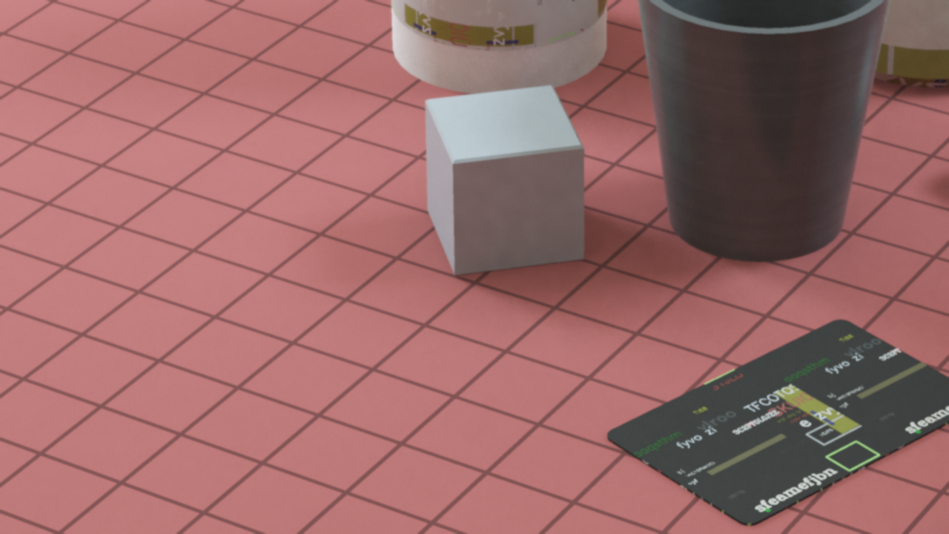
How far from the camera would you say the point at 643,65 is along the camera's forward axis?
1.094 metres

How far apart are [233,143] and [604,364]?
0.161 m

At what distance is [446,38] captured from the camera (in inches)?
42.27

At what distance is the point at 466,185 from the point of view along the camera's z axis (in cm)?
97.6

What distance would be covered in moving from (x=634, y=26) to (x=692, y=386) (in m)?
0.204

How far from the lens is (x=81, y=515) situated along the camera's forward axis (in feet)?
2.937

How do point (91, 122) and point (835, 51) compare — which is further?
point (91, 122)

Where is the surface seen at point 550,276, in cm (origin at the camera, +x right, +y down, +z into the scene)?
(2.1, 0.3, 99.0)

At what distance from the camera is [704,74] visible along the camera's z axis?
3.152ft

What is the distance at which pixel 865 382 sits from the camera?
941mm

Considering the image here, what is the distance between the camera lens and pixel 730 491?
89.9 centimetres

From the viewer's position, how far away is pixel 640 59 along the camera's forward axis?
1098 millimetres

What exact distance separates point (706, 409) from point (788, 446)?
2.6 cm

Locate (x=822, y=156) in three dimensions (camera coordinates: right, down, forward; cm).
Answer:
(9.4, -3.0, 97.7)

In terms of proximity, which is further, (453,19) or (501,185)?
(453,19)

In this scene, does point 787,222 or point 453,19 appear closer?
point 787,222

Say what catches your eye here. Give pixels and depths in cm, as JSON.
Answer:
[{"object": "cube", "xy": [505, 179], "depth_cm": 97.7}]

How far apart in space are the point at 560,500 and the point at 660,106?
136mm
